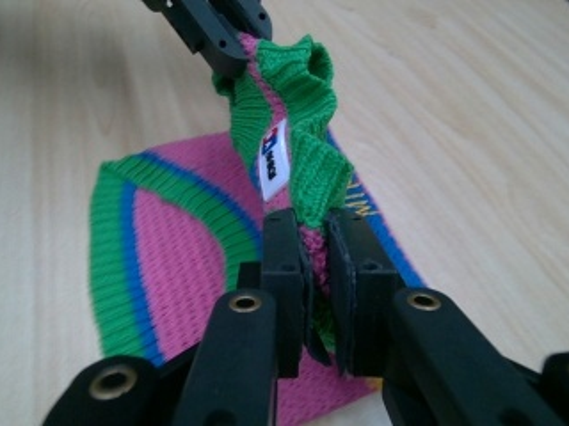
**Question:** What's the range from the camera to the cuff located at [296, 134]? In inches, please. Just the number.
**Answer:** 4.9

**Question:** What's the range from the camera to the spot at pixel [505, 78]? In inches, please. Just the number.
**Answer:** 12.5

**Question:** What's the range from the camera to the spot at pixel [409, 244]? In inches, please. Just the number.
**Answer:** 8.4

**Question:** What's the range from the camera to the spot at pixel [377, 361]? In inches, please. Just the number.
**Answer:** 3.1

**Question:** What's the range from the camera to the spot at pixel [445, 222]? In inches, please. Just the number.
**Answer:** 8.8

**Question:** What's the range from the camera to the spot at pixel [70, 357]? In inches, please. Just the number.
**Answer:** 6.3

